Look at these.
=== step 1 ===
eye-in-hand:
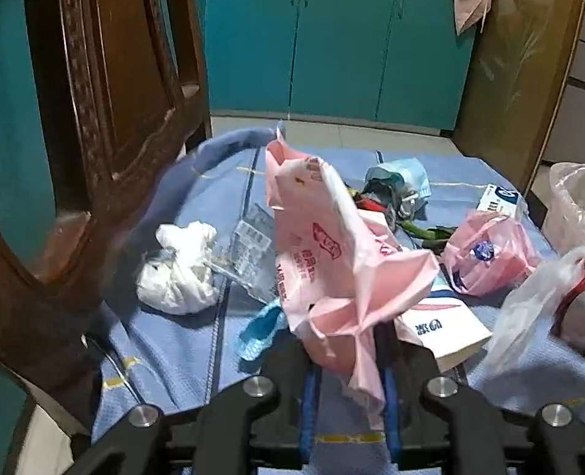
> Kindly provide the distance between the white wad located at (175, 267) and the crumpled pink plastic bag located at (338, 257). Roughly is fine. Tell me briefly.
Straight line: 174 mm.
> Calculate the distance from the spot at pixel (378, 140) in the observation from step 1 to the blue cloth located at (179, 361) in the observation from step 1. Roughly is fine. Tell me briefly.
Roughly 1596 mm in a straight line.
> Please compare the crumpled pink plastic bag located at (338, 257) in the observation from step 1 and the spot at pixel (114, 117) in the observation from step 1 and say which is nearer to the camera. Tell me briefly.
I'd say the crumpled pink plastic bag located at (338, 257) in the observation from step 1.
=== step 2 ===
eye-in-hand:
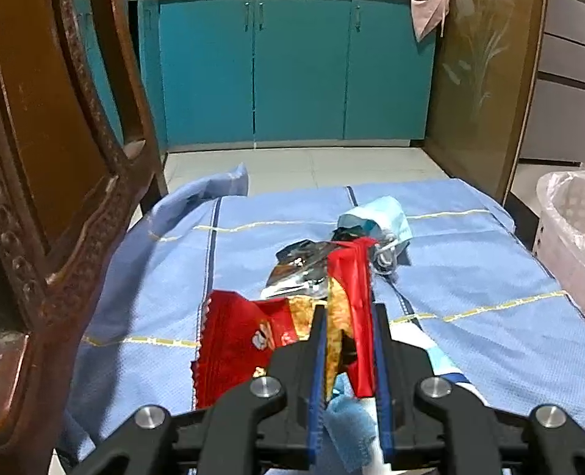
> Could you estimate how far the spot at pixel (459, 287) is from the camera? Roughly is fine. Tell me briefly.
The depth is 306 mm.
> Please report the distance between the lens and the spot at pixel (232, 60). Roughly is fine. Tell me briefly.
About 1498 mm.
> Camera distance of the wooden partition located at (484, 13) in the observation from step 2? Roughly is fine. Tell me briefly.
About 1092 mm.
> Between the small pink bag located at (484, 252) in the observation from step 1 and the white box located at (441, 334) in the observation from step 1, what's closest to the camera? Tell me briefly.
Looks like the white box.
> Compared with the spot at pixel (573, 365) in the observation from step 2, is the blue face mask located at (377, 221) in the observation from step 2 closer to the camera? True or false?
false
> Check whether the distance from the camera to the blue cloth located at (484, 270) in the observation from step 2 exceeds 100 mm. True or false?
true
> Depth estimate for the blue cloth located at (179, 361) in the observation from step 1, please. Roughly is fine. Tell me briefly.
Close to 223 mm.
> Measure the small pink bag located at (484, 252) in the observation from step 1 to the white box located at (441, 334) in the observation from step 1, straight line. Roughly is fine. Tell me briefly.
Approximately 82 mm.
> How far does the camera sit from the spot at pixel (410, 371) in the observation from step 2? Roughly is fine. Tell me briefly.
Approximately 79 mm.
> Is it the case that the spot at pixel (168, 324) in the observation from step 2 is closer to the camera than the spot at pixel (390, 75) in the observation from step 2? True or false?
true
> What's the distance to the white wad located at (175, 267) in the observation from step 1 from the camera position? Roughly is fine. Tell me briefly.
Around 247 mm.
